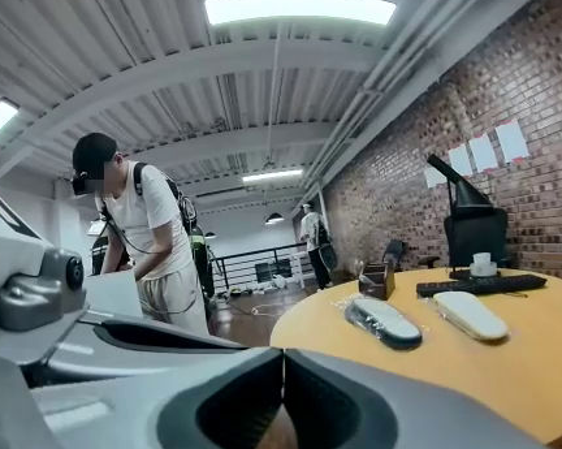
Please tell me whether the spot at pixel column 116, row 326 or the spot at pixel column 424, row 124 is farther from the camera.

The spot at pixel column 424, row 124 is further.

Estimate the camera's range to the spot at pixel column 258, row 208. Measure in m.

It's roughly 5.13 metres from the lens.

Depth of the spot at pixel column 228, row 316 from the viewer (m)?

About 2.92 metres from the camera.

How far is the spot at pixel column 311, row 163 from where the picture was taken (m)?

The camera is 4.60 metres from the spot at pixel column 311, row 163.

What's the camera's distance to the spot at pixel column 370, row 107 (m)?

I'd say 2.31 metres.

